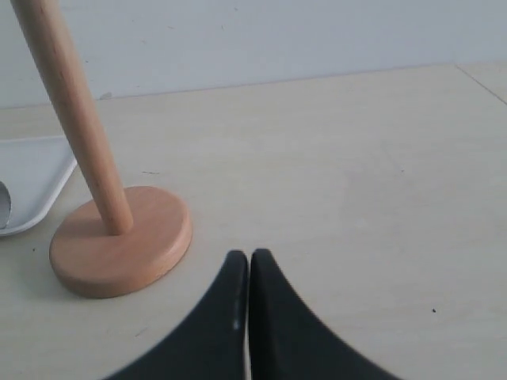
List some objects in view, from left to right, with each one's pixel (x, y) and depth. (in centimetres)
white tray: [34, 172], 49.8 cm
wooden stand: [120, 241], 35.2 cm

